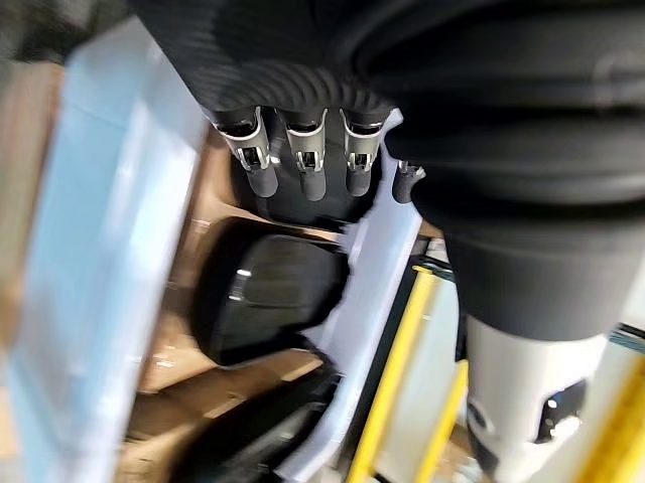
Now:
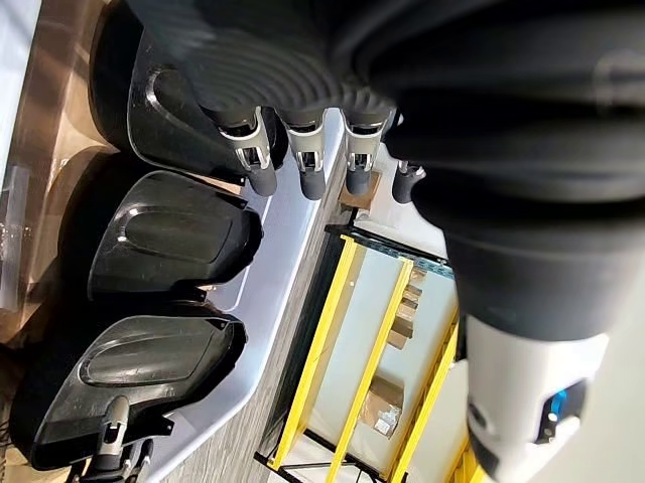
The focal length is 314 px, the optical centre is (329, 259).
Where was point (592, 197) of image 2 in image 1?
on the gripper
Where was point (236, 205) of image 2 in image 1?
[329, 250]
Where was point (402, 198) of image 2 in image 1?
on the gripper
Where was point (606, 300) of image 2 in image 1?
on the gripper
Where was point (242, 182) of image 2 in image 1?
[340, 229]
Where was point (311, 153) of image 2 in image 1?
on the gripper
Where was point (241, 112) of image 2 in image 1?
on the gripper
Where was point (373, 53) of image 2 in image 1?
on the gripper
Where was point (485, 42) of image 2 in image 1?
on the gripper
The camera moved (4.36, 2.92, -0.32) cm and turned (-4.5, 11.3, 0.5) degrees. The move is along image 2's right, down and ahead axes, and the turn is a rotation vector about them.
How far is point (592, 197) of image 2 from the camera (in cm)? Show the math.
In image 1: it moves with the camera, so can't triangulate
Depth by eye ≈ 4.7 cm
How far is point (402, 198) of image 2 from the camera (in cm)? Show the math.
In image 1: it moves with the camera, so can't triangulate
Depth by eye ≈ 16.5 cm
